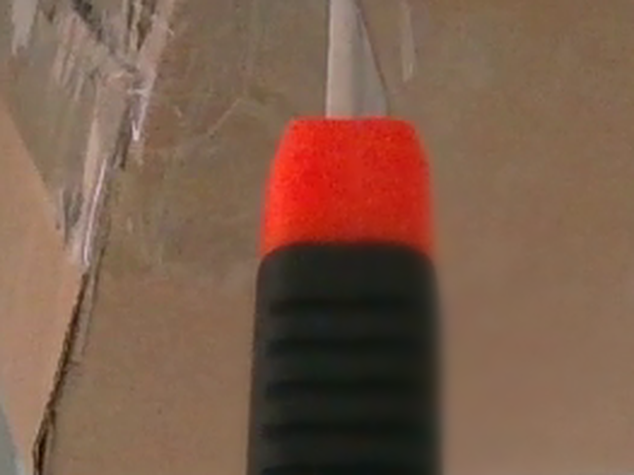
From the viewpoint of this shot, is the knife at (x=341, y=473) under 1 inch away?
no
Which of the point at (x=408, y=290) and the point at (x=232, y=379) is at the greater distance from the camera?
point at (x=232, y=379)
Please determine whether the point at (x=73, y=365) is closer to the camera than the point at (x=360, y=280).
no
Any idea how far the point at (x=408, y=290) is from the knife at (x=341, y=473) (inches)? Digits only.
0.6
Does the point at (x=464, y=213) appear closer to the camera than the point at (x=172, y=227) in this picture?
no
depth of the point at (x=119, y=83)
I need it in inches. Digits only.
5.1
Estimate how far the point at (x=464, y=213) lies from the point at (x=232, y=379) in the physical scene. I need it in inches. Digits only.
1.9
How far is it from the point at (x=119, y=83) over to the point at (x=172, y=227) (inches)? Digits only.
0.8
